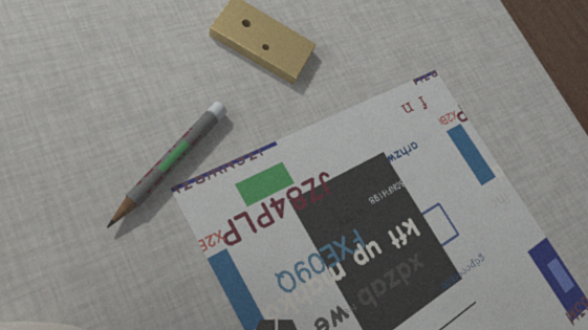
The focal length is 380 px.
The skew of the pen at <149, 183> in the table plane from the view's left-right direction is 55°.
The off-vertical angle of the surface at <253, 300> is 90°.
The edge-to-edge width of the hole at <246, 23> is 0.2in.
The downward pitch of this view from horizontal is 63°.
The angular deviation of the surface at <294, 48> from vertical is 90°.
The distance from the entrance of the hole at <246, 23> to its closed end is 0.2in.
